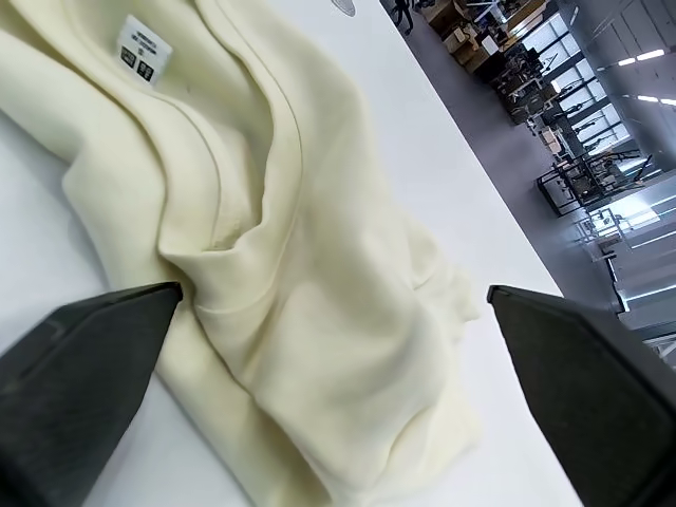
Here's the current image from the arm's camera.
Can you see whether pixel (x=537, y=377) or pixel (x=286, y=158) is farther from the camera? pixel (x=286, y=158)
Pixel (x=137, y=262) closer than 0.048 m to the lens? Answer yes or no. no
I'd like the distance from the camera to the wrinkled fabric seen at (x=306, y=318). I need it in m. 0.094
